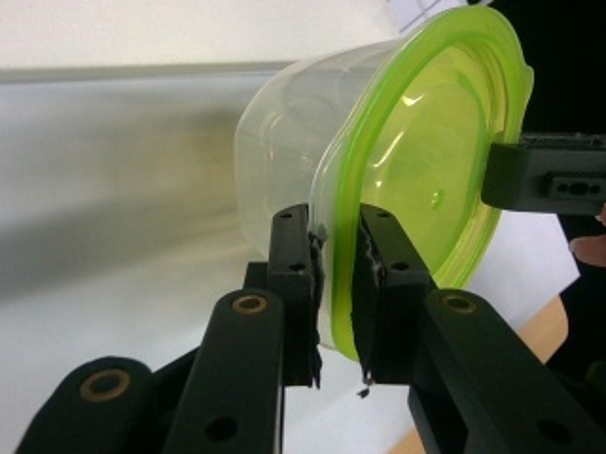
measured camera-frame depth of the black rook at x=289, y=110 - No black rook in this image.
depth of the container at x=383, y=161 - 139 millimeters.
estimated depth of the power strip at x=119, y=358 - Can't see any power strip.
